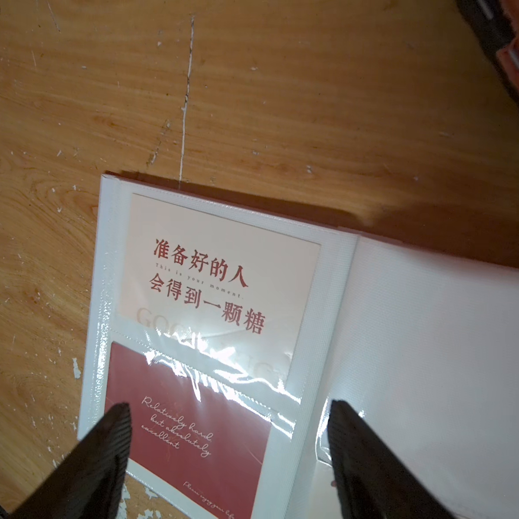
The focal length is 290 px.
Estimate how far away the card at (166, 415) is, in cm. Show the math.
Physical size ~ 14.6 cm
Edges: (108, 376), (259, 478)
Size in pixels = sqrt((259 - 108)**2 + (478 - 376)**2) = 182 px
Depth = focal length * physical size / size in pixels = 290 * 14.6 / 182 = 23.3 cm
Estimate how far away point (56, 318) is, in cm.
28.9
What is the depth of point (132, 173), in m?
0.237
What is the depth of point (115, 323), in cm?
24.9
